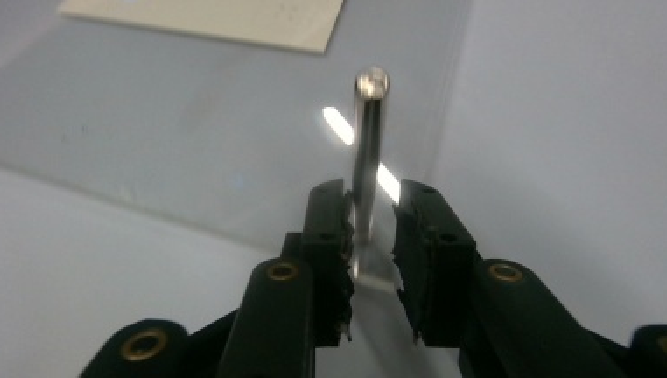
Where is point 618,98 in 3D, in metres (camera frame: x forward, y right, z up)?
(0.161, 0.121, 0.038)

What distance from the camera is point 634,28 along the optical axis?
179mm

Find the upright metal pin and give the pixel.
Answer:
(368, 151)

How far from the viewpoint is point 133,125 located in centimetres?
17.3

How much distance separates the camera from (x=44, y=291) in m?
0.14

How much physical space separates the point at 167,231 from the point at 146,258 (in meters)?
0.01

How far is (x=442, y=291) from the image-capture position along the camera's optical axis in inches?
3.01

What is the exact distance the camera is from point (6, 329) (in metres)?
0.13

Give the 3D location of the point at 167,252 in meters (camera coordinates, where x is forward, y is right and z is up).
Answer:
(0.145, -0.064, -0.025)

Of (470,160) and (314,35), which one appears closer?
(470,160)

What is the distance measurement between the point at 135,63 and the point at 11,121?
61 mm

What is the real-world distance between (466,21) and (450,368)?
0.519 feet

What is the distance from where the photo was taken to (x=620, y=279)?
126mm

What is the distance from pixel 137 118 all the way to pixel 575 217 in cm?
18.7

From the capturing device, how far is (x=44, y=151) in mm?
169

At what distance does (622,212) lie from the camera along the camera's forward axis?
0.450 feet

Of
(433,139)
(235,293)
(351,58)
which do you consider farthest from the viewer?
(351,58)

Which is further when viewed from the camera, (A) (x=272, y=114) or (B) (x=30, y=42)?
(B) (x=30, y=42)
